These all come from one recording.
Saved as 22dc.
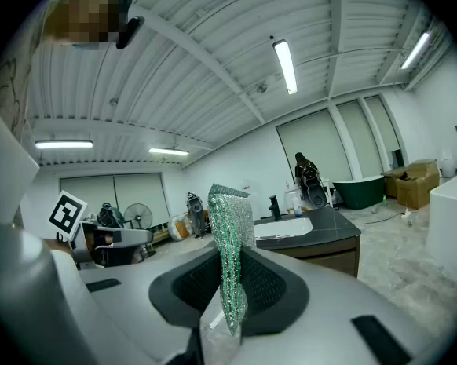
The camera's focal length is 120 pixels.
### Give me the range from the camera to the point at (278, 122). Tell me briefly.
Roughly 10.3 feet from the viewpoint.

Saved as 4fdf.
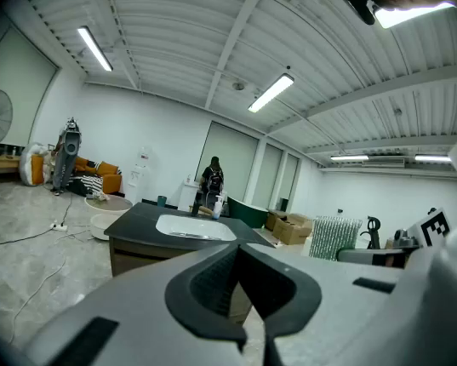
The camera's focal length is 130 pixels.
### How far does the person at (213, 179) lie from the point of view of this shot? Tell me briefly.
Depth: 8.6 feet.

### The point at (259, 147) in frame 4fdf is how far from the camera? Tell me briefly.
Its depth is about 12.9 feet.

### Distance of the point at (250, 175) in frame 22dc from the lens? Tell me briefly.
Somewhere near 11.9 feet.

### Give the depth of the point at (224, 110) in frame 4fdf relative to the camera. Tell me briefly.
10.6 feet.

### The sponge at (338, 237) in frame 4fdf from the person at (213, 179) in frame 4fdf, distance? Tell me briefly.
Roughly 8.2 feet.

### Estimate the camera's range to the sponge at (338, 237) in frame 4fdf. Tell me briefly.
Approximately 0.5 feet.

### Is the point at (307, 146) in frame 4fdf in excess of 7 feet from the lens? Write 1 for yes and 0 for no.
1

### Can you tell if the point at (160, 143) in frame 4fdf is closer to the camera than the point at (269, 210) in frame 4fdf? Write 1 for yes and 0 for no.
1

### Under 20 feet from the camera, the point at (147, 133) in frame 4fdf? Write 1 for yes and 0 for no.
1

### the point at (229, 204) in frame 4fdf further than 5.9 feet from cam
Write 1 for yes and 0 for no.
1

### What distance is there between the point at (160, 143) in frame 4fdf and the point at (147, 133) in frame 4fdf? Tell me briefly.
Around 1.5 feet, point to point.

